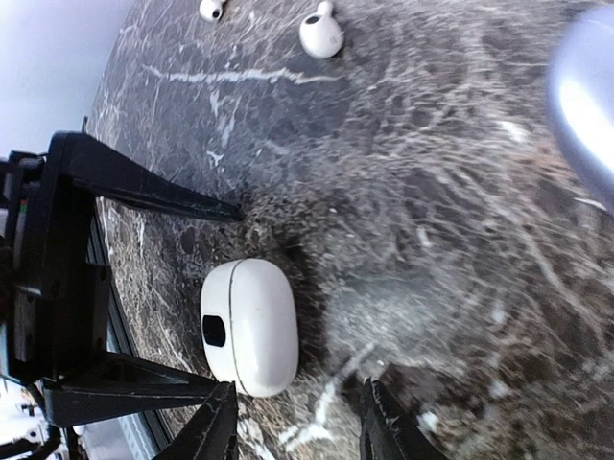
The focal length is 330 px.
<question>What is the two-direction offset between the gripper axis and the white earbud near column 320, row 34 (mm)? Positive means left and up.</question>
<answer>[-8, 107]</answer>
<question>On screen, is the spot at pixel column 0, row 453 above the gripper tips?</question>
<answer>no</answer>
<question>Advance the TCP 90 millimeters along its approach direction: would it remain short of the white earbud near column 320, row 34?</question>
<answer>no</answer>
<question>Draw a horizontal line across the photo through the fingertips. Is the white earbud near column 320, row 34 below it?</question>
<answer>no</answer>
